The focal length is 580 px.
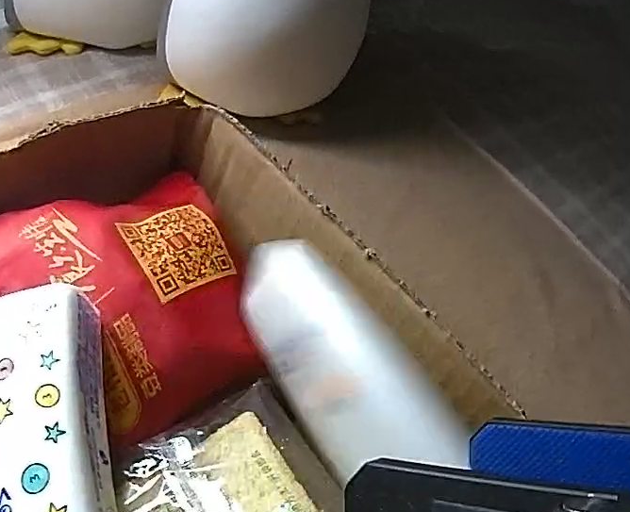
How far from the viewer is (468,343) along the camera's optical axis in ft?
0.934

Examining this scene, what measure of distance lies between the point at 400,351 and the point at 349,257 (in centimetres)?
4.2

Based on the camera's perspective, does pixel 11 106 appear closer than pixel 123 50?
Yes

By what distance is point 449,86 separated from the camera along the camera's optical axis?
0.478 m

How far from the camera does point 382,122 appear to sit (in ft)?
1.326

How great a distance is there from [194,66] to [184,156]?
9.4 cm

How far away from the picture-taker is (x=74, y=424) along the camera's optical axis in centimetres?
13.7

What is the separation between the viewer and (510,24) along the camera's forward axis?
0.673 m

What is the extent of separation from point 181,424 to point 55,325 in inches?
2.21

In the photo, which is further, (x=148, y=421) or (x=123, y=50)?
(x=123, y=50)

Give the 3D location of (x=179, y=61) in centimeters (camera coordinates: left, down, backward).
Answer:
(8.1, -11.7, -32.9)

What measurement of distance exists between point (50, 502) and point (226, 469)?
0.195ft

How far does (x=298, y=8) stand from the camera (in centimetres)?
30.3

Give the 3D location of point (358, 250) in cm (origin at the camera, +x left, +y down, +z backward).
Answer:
(-1.6, -0.2, -20.9)

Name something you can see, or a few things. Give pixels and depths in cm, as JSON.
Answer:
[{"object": "red bag", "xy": [158, 299], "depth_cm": 18.9}, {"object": "white Vinda tissue pack", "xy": [15, 432], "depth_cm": 13.3}]

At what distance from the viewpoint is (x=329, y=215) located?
0.707 ft

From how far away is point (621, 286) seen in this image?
0.361 meters

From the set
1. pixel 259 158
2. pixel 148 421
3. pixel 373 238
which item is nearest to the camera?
pixel 148 421
